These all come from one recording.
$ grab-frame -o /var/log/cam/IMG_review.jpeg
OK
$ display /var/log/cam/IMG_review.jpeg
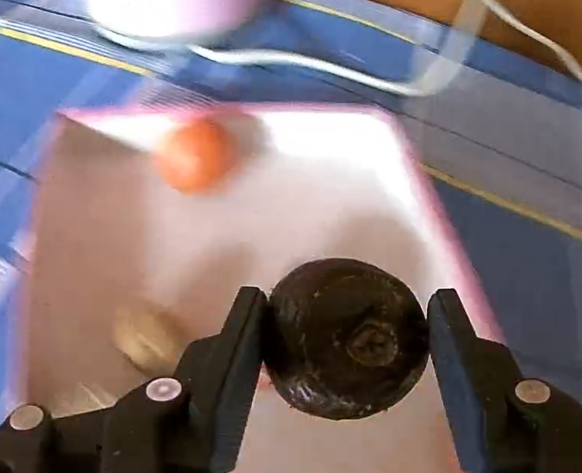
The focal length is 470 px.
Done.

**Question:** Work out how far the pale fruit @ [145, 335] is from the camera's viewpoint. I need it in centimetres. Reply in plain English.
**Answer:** About 17.2 cm from the camera.

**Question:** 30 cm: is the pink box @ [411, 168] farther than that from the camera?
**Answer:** No.

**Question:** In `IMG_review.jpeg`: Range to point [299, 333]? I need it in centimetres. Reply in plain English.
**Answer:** Around 10.4 cm.

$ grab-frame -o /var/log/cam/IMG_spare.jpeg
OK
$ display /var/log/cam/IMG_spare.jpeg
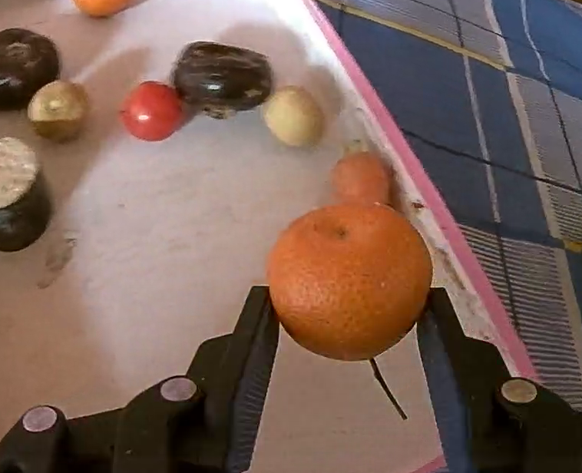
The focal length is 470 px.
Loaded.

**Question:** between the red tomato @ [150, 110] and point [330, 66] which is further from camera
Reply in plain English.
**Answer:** Point [330, 66] is farther.

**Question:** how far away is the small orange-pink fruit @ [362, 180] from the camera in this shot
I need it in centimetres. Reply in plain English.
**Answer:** Looks like 19.0 cm.

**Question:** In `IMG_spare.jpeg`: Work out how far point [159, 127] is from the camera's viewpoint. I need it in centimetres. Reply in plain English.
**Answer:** The depth is 18.9 cm.

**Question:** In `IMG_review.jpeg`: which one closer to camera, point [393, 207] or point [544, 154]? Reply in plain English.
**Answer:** Pretty sure it's point [393, 207].

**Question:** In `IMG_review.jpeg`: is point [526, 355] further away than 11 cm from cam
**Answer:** Yes.

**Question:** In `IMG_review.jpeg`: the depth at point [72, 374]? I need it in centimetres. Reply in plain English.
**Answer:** About 17.8 cm.

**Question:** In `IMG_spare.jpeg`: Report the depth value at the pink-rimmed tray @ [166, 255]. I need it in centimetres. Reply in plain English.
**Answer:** Estimated at 17.6 cm.

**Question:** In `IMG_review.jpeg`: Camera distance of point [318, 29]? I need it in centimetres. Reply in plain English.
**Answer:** Approximately 35.9 cm.

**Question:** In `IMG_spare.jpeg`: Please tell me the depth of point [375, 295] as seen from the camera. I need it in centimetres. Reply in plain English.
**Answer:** Estimated at 9.5 cm.

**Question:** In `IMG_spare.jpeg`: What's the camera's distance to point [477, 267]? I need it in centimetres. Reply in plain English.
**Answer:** It's roughly 16.9 cm from the lens.

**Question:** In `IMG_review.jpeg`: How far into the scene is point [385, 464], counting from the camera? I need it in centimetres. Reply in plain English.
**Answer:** Around 17.6 cm.

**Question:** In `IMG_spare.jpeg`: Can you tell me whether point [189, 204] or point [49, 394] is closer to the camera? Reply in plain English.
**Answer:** It looks like point [49, 394] is nearer.

